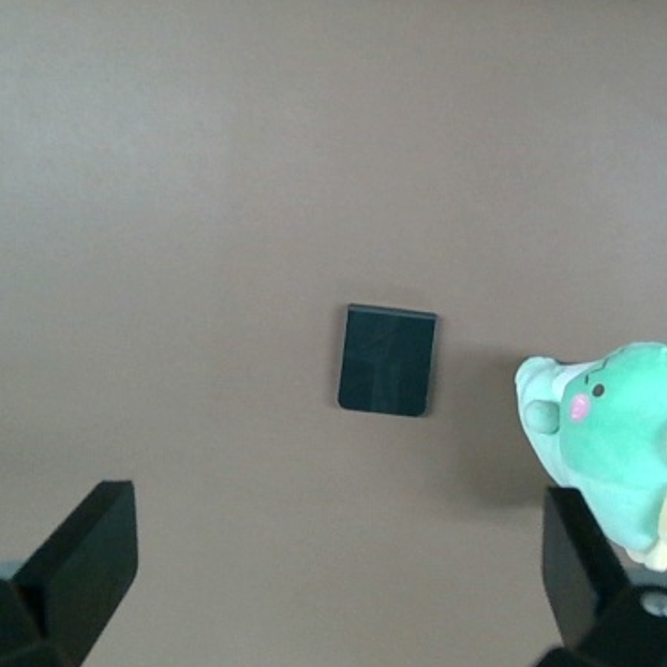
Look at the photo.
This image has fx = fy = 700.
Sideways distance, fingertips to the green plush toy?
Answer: 15.1 centimeters right
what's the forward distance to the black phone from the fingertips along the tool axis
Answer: 39.3 centimeters
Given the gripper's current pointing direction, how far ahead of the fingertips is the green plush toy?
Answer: 22.0 centimeters
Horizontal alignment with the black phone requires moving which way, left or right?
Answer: Right
